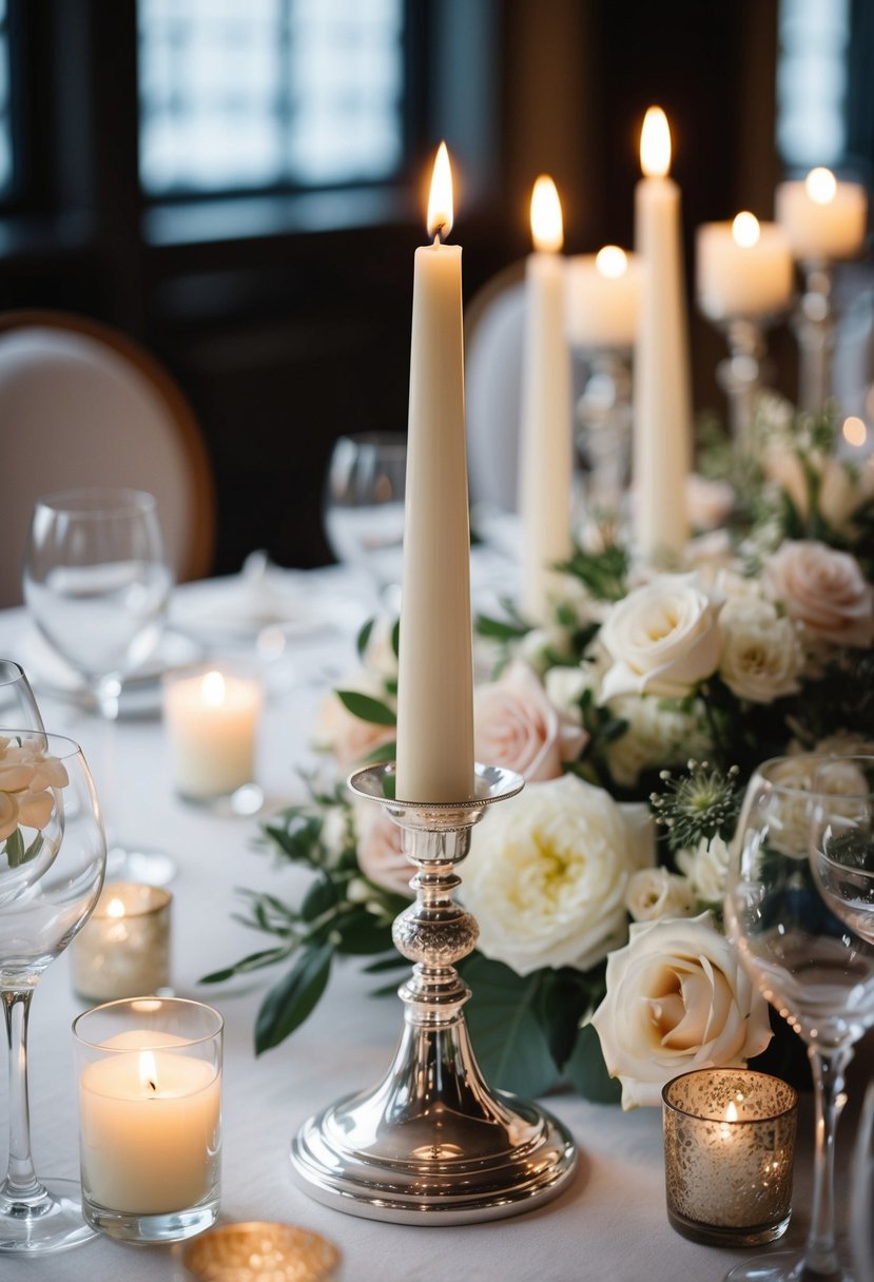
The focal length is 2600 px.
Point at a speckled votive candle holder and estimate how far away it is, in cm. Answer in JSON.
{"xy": [730, 1156], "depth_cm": 106.7}
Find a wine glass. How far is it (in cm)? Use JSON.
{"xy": [100, 607], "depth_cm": 151.5}
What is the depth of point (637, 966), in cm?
112.9
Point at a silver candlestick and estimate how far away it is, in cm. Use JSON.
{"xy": [433, 1062], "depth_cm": 113.4}
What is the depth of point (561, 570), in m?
1.561
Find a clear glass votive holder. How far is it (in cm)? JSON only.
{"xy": [150, 1118], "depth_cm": 106.8}
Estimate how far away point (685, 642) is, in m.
1.266
